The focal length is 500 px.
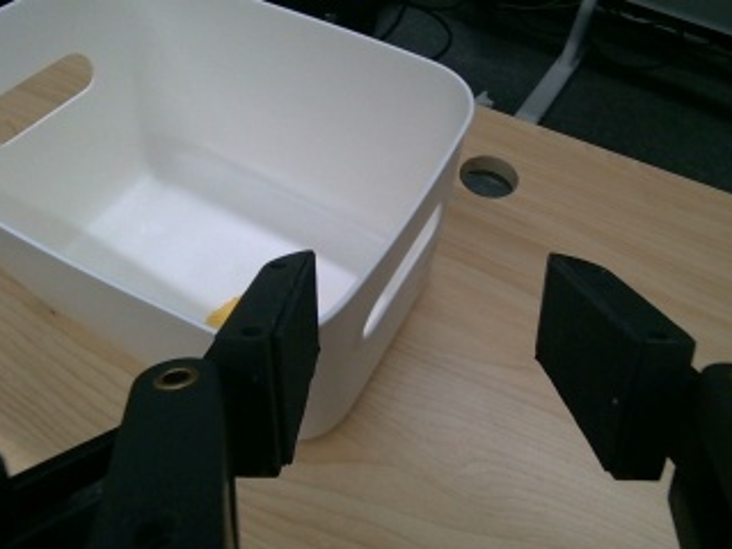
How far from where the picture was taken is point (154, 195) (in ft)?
1.29

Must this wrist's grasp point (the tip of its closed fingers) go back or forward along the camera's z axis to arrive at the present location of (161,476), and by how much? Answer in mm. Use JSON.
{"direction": "back", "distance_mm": 59}

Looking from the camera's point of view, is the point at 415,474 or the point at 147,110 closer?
the point at 415,474

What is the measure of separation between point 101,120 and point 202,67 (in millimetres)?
79

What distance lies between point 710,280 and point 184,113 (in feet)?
1.36

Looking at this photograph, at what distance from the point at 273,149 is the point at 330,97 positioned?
0.266ft

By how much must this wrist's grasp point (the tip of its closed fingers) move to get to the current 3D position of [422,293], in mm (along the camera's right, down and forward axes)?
(26, 7, 238)

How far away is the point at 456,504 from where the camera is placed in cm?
27.3

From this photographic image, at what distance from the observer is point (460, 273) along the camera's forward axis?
359mm

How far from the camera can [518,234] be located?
0.38 m

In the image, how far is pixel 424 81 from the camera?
0.864ft

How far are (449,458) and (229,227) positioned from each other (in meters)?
0.23

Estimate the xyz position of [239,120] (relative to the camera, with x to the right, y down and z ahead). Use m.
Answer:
(-0.092, -0.113, 0.368)

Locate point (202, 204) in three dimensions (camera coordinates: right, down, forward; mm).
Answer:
(-125, -54, 389)

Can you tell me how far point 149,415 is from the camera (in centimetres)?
6.2

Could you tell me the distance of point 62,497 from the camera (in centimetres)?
6.5

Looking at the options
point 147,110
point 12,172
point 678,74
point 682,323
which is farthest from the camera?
point 678,74

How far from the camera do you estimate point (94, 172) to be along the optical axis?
0.36 meters

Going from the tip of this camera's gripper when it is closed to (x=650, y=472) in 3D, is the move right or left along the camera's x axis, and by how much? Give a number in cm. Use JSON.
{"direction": "right", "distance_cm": 3.2}

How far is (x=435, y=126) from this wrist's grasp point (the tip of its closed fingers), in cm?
19.0

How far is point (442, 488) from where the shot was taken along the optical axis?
27.8cm

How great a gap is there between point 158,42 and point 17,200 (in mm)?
138

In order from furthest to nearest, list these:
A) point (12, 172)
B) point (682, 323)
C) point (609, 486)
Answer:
point (682, 323) → point (12, 172) → point (609, 486)

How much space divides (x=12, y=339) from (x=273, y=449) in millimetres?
330

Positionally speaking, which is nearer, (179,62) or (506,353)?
(506,353)

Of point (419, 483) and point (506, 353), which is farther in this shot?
point (506, 353)

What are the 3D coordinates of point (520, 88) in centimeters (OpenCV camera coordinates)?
(46.7, -56.2, 147.5)
